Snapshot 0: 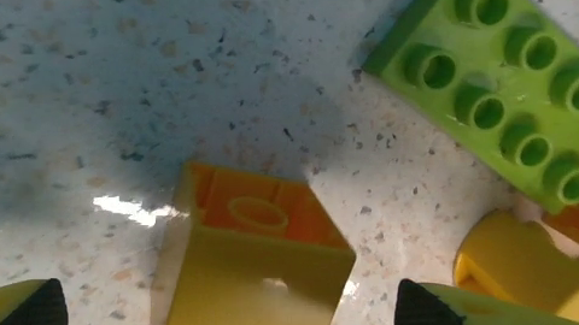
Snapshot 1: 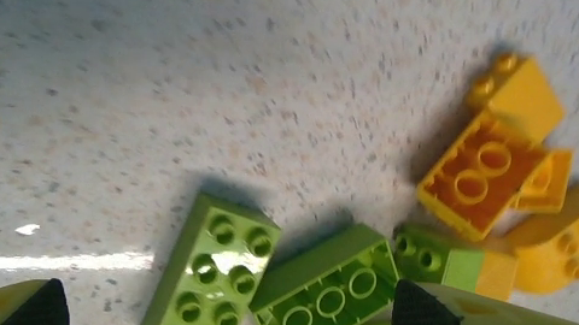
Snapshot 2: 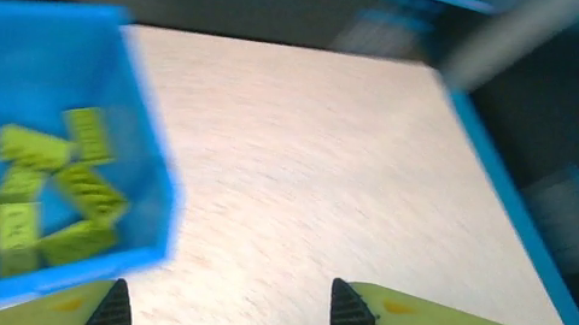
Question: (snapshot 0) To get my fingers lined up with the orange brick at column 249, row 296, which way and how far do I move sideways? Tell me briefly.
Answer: Close to 0.3 cm right.

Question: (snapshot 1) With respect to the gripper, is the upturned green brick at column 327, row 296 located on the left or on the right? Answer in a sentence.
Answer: For the upturned green brick at column 327, row 296, it's right.

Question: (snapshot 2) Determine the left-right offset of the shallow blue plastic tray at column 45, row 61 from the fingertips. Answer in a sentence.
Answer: It comes to 18.8 cm left.

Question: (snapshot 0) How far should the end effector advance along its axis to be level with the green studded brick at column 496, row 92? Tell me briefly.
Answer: 3.0 cm.

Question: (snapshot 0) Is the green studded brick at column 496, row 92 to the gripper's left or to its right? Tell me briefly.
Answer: Right, as far as I can tell.

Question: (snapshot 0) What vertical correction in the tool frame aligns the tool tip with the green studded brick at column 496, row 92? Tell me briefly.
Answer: Around 3.4 cm up, I think.

